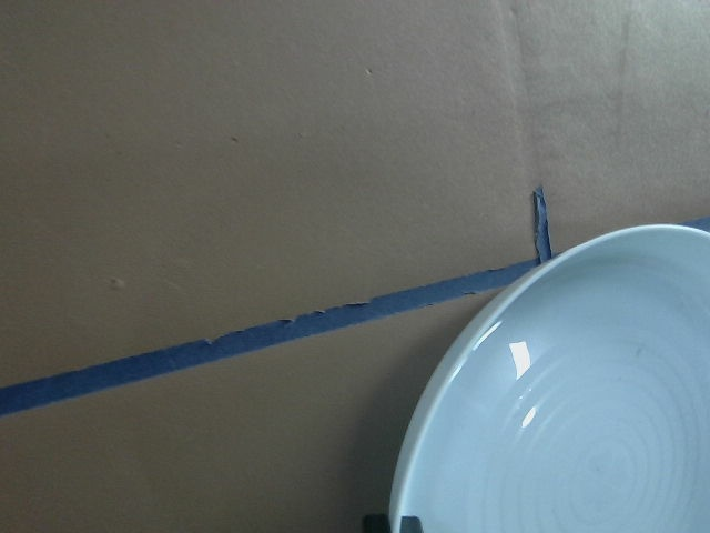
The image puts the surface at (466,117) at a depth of 24.9 cm.
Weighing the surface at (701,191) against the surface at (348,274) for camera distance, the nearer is the surface at (348,274).
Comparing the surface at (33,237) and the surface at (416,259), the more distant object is the surface at (416,259).
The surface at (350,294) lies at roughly 22.7 cm from the camera.
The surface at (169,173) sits 20.1 cm from the camera.
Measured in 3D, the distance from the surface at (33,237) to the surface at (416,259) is 15.2 cm.
